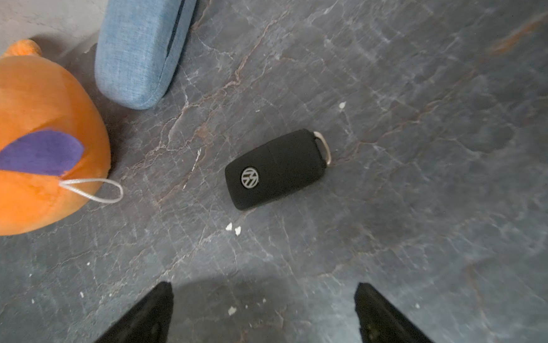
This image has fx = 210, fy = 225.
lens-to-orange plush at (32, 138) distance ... 4.4 inches.
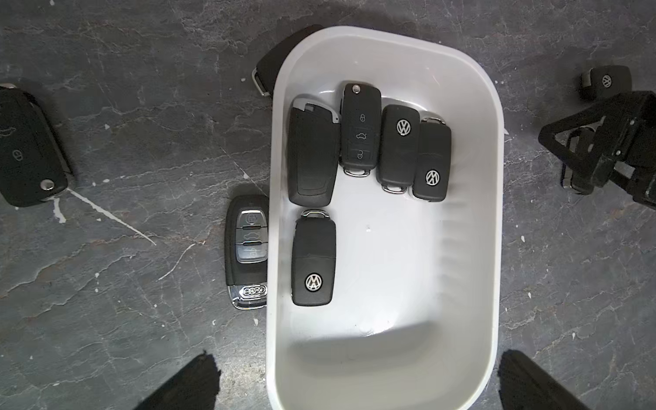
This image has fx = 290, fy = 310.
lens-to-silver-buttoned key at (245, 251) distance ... 8.7 inches.
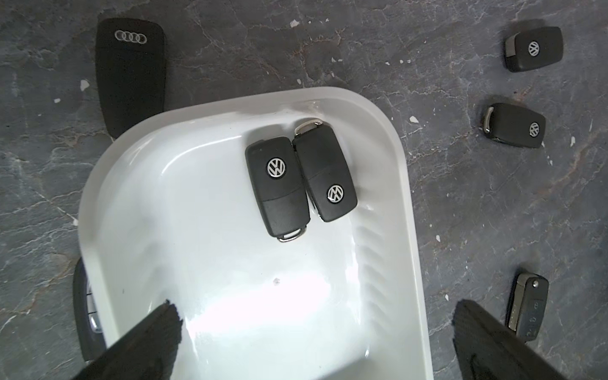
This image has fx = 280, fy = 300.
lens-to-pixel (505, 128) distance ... 9.9 inches.
